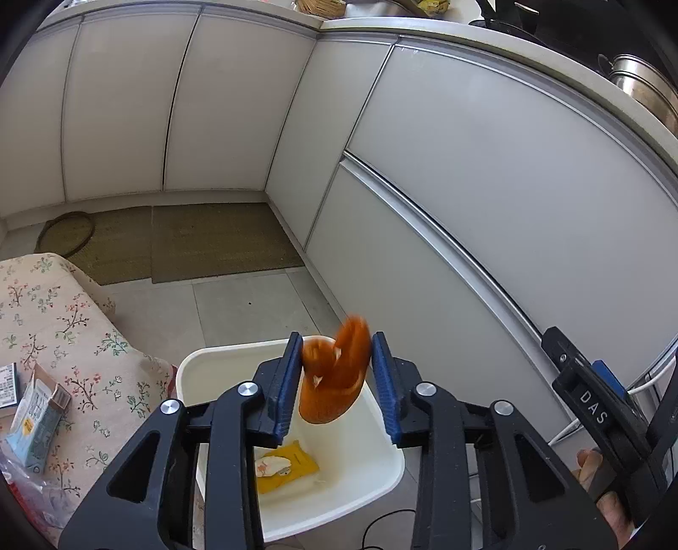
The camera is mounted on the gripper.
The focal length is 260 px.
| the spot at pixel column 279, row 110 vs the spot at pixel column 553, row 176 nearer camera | the spot at pixel column 553, row 176 |
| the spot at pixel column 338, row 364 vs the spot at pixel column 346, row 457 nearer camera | the spot at pixel column 338, row 364 |
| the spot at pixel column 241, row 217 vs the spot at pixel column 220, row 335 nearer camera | the spot at pixel column 220, row 335 |
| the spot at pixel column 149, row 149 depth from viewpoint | 59.7 cm |
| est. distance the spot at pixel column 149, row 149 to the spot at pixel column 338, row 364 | 89.5 cm |
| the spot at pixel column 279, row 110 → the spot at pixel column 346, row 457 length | 96.8 cm |
